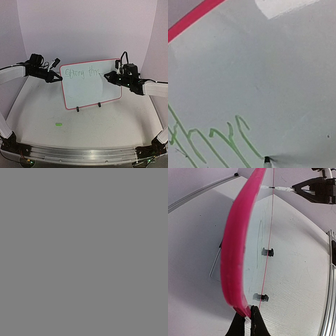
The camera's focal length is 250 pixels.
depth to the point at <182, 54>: 5.4 inches
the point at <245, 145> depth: 6.0 inches
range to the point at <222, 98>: 5.6 inches
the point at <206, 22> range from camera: 4.8 inches
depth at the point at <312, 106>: 4.8 inches
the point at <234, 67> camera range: 5.1 inches
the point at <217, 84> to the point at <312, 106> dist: 2.1 inches
